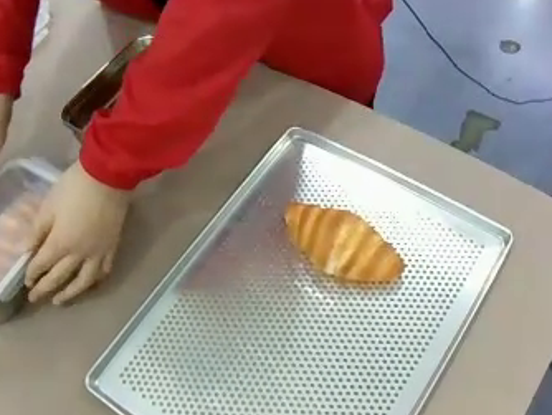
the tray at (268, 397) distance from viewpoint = 58.0 centimeters
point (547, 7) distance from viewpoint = 223.9 centimeters
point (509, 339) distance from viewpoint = 59.5 centimeters
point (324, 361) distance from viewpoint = 59.6 centimeters
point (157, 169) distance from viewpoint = 59.1 centimeters
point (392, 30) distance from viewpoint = 216.6 centimeters
